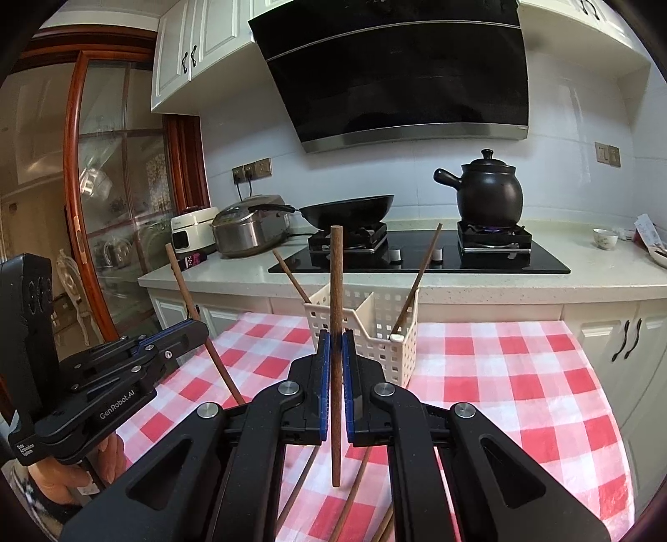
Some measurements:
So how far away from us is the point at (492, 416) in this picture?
Approximately 26.6 cm
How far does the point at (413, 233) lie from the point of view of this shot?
Approximately 90.2 cm
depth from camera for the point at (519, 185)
Approximately 54.8 cm
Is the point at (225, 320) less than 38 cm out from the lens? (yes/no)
No
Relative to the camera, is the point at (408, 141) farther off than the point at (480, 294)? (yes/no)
Yes
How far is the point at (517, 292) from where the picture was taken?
Approximately 41.5 cm
